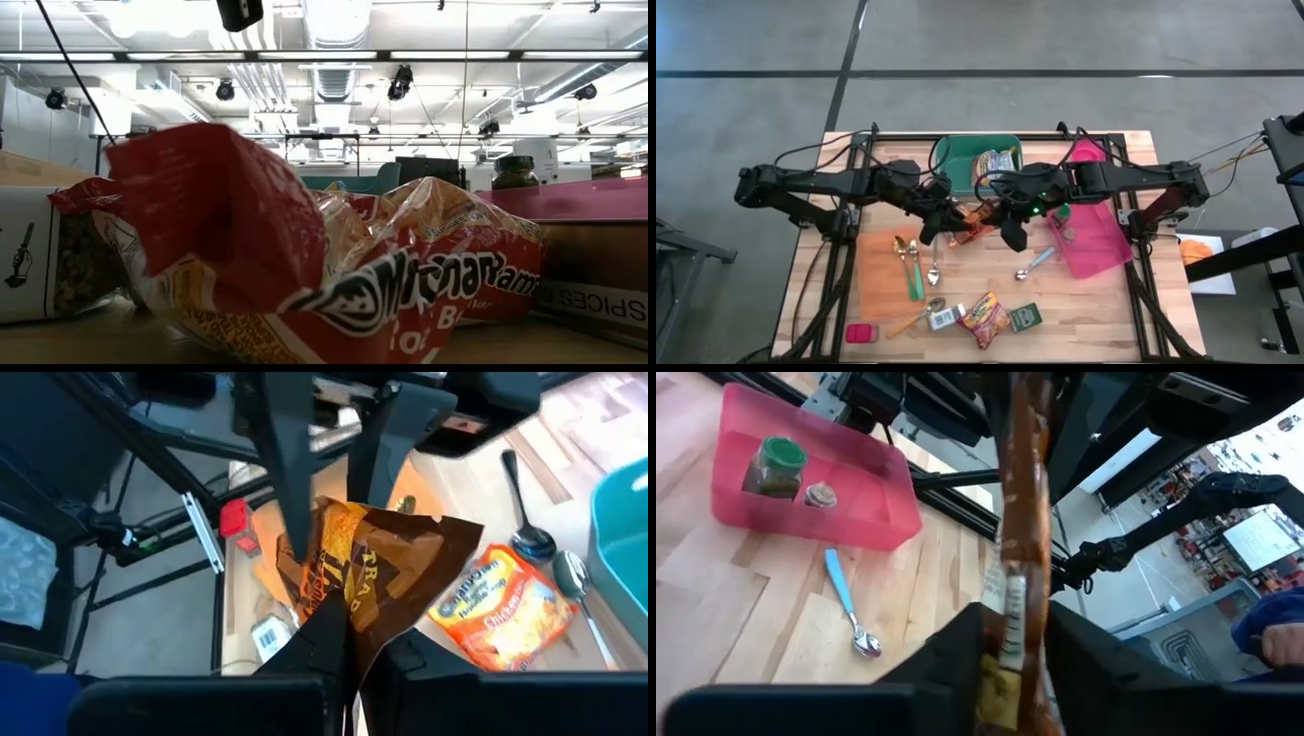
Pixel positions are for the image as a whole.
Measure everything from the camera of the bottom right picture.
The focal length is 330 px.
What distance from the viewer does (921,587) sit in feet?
1.699

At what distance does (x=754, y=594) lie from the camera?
35.2 cm

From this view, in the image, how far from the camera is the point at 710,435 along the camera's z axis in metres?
0.424

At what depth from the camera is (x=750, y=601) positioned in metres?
0.345

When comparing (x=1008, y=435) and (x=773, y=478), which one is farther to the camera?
(x=773, y=478)

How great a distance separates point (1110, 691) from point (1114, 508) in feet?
16.499

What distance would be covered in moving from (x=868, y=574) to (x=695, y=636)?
201mm

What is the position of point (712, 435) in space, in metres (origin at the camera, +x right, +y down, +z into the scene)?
(-0.354, -0.160, 0.425)

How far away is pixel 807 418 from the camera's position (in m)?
0.480

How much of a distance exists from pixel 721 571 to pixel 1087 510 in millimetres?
4214

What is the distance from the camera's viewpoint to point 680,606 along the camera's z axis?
30.4cm

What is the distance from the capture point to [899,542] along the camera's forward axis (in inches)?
19.69

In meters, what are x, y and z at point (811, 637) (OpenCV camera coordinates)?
(-0.193, 0.090, 0.366)

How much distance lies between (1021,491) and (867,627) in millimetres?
384

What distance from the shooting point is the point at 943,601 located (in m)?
0.532

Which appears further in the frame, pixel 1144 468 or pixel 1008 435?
pixel 1144 468

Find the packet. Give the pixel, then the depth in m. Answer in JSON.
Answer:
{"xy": [1021, 523], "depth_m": 0.084}
